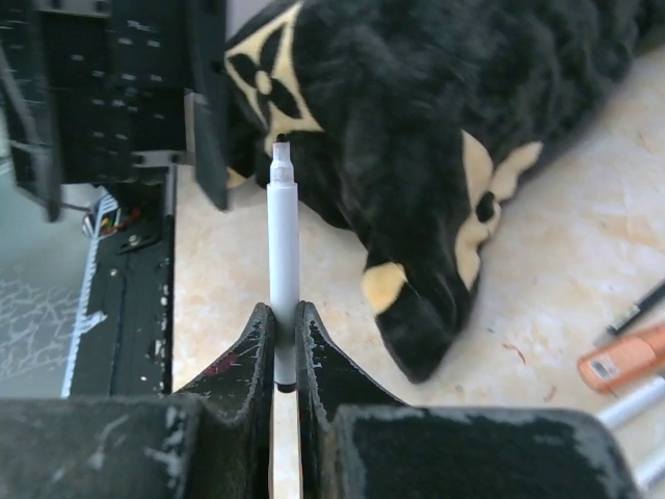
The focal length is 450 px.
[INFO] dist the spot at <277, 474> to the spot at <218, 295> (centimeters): 20.6
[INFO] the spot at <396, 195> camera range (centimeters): 34.8
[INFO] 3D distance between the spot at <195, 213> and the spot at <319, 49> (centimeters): 30.0
